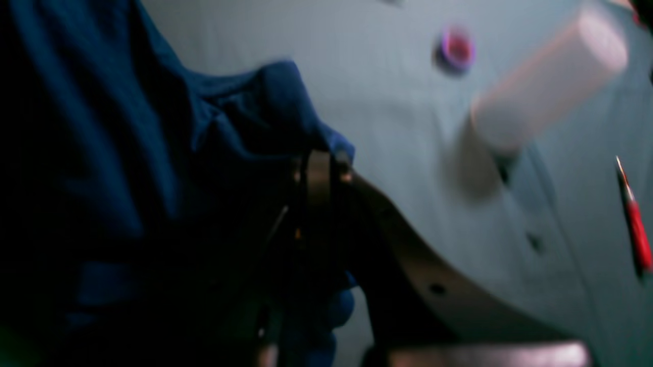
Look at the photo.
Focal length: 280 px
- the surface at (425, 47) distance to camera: 39.4 centimetres.
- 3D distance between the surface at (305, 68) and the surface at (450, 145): 20.0 centimetres.
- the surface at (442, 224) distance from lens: 30.1 centimetres.
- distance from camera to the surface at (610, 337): 29.0 centimetres.
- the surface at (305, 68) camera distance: 33.9 centimetres.
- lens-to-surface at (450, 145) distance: 34.2 centimetres.
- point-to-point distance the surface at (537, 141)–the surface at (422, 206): 21.0 centimetres.
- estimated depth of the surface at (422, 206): 30.5 centimetres.
